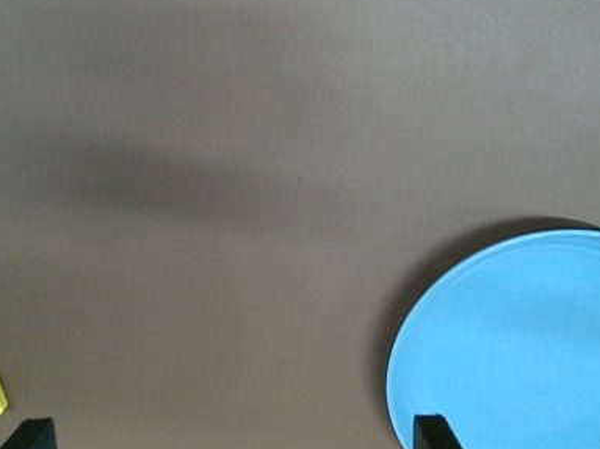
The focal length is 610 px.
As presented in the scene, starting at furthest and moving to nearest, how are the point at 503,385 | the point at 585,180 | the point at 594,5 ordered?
1. the point at 503,385
2. the point at 585,180
3. the point at 594,5

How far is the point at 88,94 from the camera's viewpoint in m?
0.344

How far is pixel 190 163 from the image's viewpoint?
357 millimetres

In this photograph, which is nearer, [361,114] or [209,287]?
[361,114]

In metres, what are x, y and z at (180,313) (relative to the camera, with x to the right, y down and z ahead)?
(-0.077, 0.057, 0.388)

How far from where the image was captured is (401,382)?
384 millimetres

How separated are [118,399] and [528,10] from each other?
13.80 inches

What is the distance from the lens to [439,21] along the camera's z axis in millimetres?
329

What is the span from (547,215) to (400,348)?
4.64 inches

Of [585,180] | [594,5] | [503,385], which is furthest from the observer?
[503,385]

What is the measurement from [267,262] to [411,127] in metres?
0.118

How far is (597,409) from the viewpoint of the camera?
15.74 inches

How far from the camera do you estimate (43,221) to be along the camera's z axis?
1.211 ft

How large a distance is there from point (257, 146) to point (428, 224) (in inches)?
4.42

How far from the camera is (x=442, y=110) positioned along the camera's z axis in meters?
0.345

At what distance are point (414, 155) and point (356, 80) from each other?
5.5 cm

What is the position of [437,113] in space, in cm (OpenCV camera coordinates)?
(7.8, -6.3, 34.5)

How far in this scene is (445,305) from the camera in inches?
14.72

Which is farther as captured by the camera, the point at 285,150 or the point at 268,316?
the point at 268,316

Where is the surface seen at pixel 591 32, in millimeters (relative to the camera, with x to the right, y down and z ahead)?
(158, -105, 330)

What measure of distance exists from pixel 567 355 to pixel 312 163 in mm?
202

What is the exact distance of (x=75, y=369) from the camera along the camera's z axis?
40.3cm

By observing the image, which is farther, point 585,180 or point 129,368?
point 129,368
